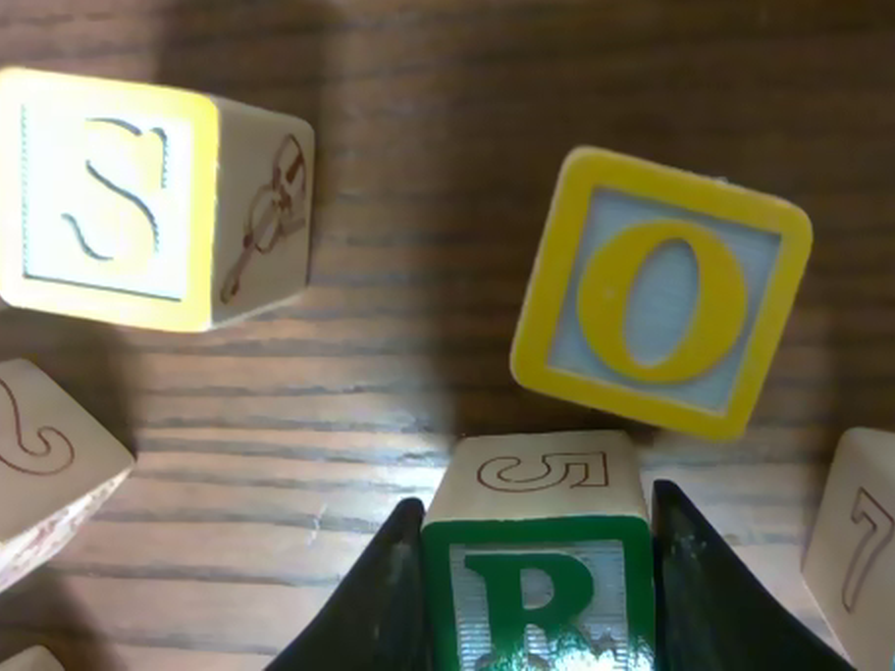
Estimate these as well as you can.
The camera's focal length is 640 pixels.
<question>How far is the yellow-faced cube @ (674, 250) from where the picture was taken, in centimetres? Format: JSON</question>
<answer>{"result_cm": 7.4}</answer>
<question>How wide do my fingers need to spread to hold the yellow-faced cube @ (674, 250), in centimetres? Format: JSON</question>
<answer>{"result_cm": 3.0}</answer>
